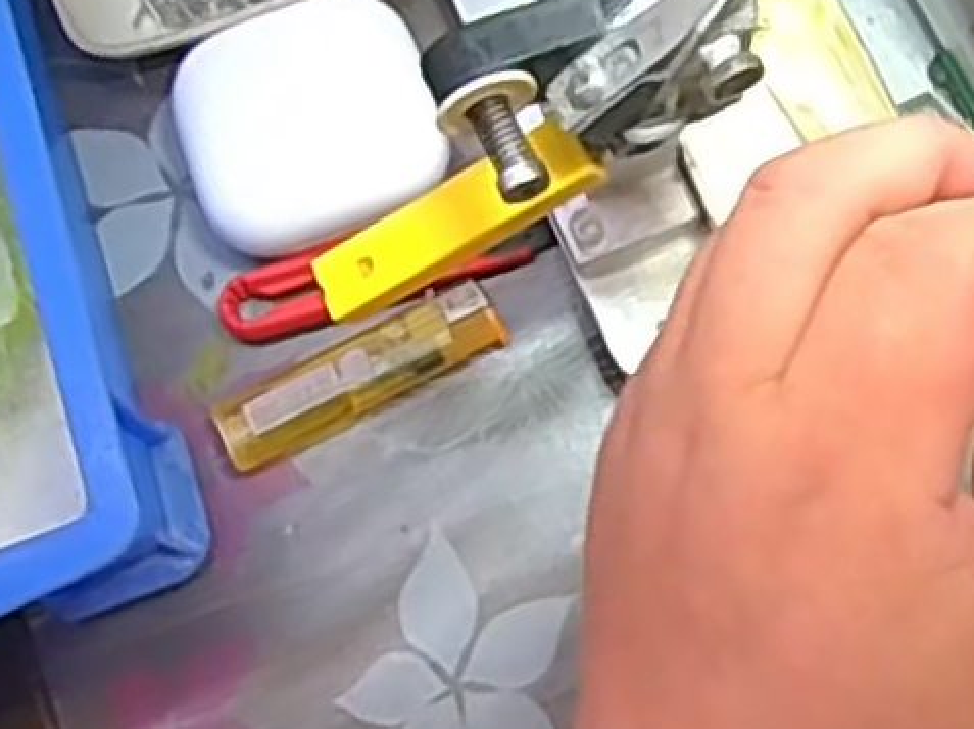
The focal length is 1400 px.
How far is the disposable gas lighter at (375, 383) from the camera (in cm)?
36.6
